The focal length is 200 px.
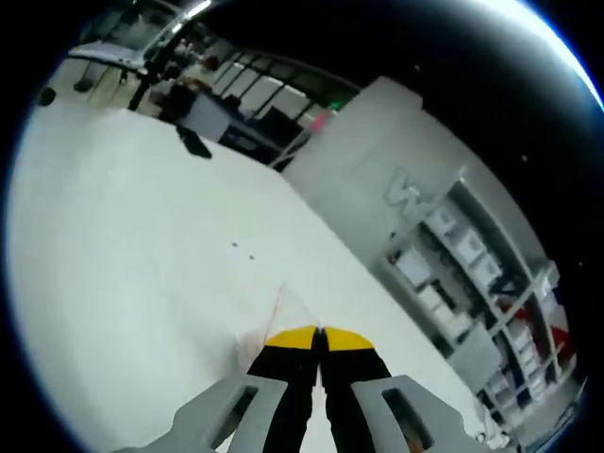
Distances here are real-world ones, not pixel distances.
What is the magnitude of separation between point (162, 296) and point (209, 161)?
1.396 feet

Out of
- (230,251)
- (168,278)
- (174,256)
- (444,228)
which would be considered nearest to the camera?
(168,278)

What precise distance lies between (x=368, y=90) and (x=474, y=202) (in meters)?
2.096

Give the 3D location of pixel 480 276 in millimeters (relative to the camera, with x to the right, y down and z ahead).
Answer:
(1622, 409, 1429)

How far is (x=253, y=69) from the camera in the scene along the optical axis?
11.774ft

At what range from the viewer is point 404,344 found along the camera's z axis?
47.8 centimetres

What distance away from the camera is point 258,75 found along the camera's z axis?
3.560 m

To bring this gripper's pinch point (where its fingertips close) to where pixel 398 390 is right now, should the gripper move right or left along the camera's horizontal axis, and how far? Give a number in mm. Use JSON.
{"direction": "right", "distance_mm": 17}

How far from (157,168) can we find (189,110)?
8.576 feet

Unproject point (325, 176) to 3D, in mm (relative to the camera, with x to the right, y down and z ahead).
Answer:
(136, -785, 2577)

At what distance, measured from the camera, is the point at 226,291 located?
223 mm

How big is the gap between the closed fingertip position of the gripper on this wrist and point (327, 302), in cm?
26.1

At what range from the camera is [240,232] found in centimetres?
34.4

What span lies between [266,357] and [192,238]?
0.745 feet

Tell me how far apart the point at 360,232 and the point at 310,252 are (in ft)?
6.776

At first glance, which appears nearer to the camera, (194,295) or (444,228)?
(194,295)

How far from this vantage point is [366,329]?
40.1 centimetres

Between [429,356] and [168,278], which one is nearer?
[168,278]

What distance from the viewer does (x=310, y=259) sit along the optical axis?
48.2 centimetres

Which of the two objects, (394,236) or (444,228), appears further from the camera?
(394,236)

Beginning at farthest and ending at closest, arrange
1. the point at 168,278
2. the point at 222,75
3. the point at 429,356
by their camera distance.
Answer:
the point at 222,75
the point at 429,356
the point at 168,278

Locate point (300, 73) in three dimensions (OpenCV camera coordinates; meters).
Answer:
(-0.306, -3.466, 3.238)

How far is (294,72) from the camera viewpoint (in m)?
3.278

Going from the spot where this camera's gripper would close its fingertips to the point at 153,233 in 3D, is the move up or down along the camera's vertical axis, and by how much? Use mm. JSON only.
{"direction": "up", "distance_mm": 57}

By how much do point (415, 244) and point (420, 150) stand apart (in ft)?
4.028

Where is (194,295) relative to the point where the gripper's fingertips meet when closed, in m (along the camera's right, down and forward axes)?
(-0.141, 0.010, 0.054)

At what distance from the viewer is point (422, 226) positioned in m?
2.203
